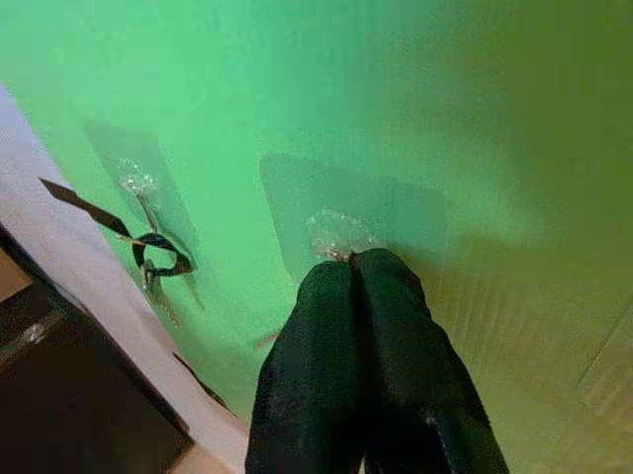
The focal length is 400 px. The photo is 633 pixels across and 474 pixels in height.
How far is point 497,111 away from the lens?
6.4 cm

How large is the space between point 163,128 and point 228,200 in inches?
1.21

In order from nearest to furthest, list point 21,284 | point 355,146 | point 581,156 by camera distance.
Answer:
point 581,156 → point 355,146 → point 21,284

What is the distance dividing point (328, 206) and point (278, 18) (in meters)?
0.045

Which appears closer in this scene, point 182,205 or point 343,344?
point 343,344

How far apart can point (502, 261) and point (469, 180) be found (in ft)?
0.069

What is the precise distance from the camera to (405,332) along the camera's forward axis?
68 mm

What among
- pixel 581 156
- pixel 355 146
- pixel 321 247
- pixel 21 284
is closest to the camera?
pixel 581 156

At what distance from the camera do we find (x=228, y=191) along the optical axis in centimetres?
12.6

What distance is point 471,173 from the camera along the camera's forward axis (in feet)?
0.243

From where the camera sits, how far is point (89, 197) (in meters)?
0.226

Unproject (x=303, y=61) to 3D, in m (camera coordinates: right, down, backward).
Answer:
(-0.003, -0.034, -0.078)

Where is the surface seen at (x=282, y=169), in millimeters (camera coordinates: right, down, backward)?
(-9, -17, -104)

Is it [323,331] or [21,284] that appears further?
[21,284]

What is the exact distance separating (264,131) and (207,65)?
0.020m

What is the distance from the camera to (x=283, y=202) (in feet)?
0.372

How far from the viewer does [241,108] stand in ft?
0.321

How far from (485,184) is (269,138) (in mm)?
52

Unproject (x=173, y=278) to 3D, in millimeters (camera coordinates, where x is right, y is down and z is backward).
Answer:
(-80, 25, -221)

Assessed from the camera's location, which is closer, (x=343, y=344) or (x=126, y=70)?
(x=343, y=344)

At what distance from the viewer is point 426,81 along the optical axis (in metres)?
0.067

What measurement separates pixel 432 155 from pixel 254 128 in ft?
0.152

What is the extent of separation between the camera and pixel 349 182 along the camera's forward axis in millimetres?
93
